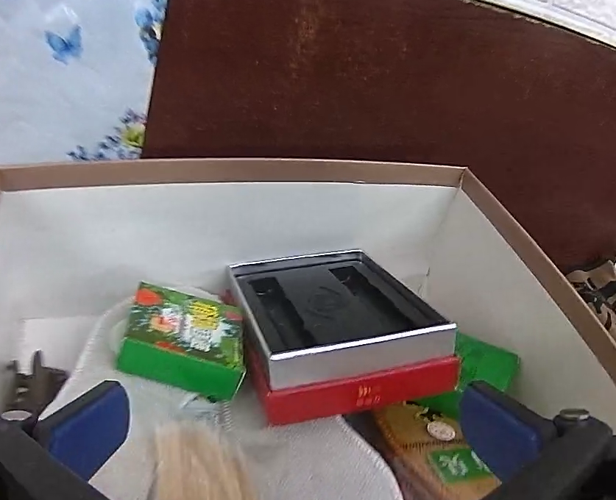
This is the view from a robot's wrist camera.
Which one is deeper in the image, the point at <406, 306> or the point at <200, 483>?
the point at <406, 306>
Which of the two, the point at <380, 280> or the point at <241, 379>, is further from the camera?
the point at <380, 280>
Depth-wise, the point at <233, 102> or the point at <3, 337>: which comes first?
the point at <3, 337>
From the camera, how far is the point at <274, 215>? No need to be exact.
~0.34m
